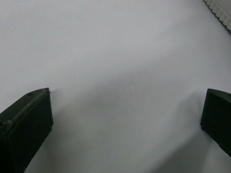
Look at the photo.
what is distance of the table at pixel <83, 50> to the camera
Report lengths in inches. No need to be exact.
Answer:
Approx. 5 inches
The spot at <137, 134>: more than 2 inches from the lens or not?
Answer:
Yes
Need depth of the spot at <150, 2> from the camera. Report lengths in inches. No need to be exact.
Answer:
Approx. 6 inches
